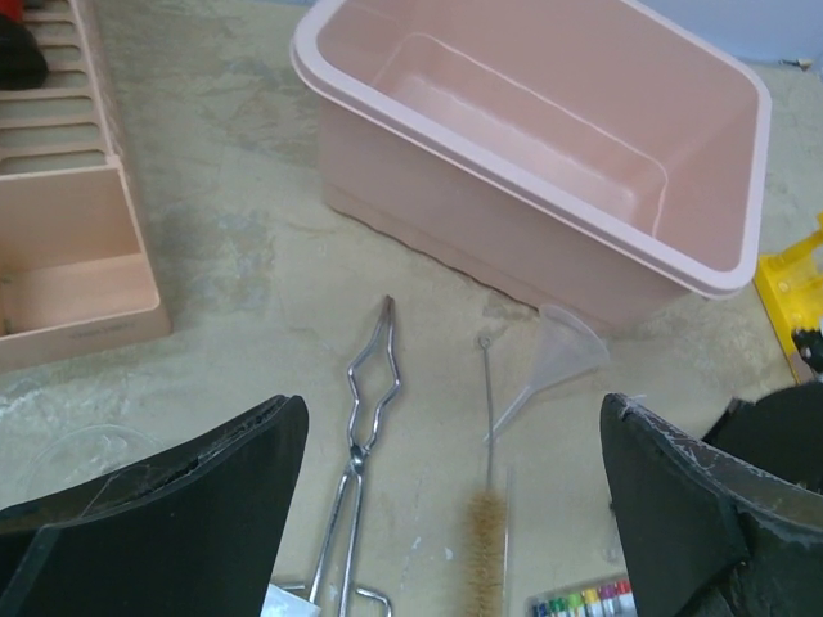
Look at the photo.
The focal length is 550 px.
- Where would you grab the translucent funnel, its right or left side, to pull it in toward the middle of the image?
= left
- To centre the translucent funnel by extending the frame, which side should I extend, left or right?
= right
